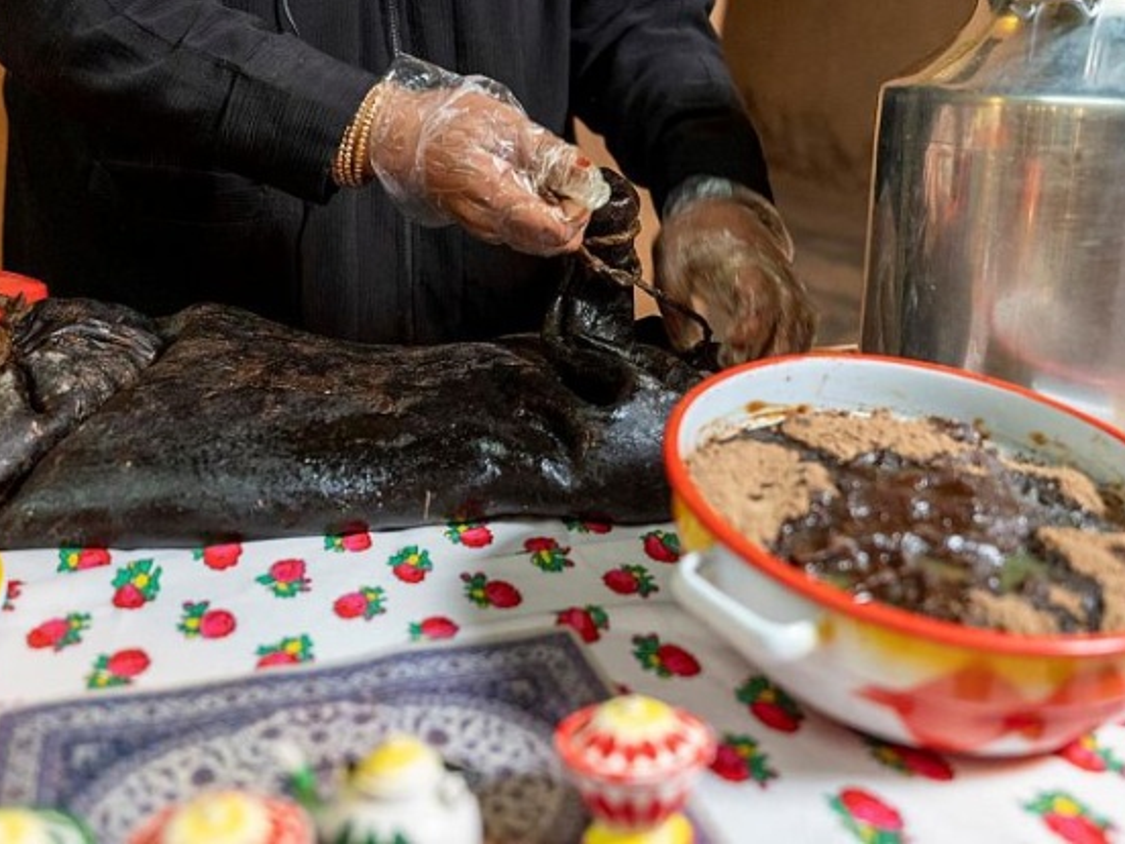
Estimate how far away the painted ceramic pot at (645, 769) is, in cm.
46.2
